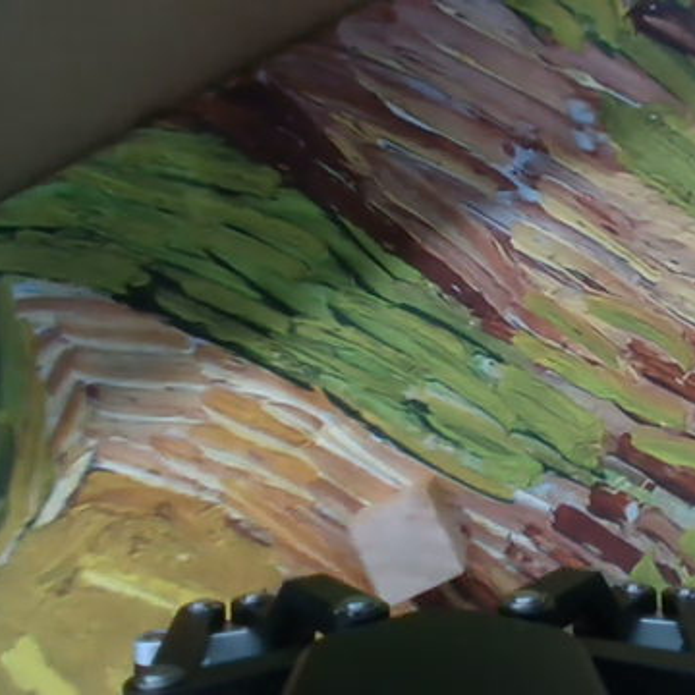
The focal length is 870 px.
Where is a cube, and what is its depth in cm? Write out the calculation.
Location: (406, 537)
Edge pixels: (390, 496), (435, 586)
Size in the image = √((435 - 390)² + (586 - 496)²) = 101 px
True size ≈ 3.3 cm
Distance from the camera = focal length × true size / size in the image = 870 × 3.3 / 101 = 28.4 cm
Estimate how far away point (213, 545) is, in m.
0.324
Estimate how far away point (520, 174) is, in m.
0.321
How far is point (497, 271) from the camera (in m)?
0.322
